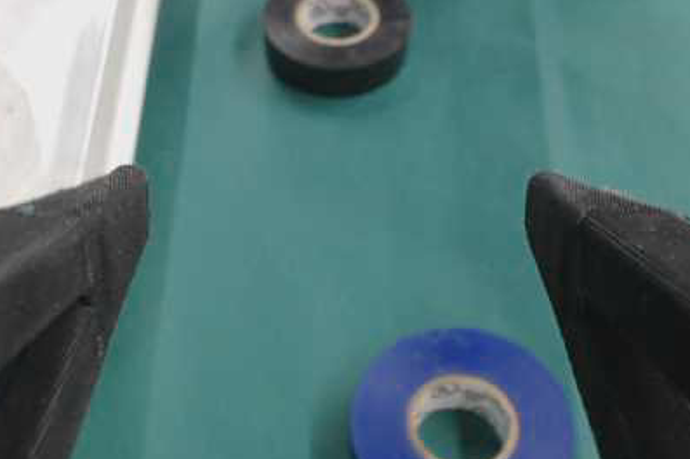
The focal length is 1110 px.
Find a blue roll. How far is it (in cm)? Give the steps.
Pixel: (438, 369)
Edges: (350, 428), (570, 428)
Size in the image = 570 - 350 = 220 px
Real size ≈ 7.4 cm
Distance = focal length * real size / size in the image = 1110 * 7.4 / 220 = 37.3 cm
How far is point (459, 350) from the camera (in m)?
0.391
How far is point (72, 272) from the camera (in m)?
0.132
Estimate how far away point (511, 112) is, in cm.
48.7
